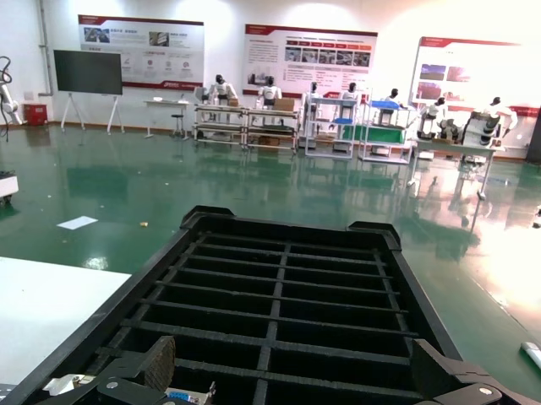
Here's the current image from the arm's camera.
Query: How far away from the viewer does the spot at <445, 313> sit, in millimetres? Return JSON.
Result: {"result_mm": 1935}
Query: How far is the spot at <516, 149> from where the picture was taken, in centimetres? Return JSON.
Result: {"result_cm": 571.6}
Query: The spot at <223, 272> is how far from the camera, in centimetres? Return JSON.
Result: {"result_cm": 47.1}
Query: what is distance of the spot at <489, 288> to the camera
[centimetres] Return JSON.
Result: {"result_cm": 223.1}
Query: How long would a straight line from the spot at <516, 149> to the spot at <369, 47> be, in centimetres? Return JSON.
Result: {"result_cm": 312.7}
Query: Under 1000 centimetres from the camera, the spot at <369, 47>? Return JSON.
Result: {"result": true}
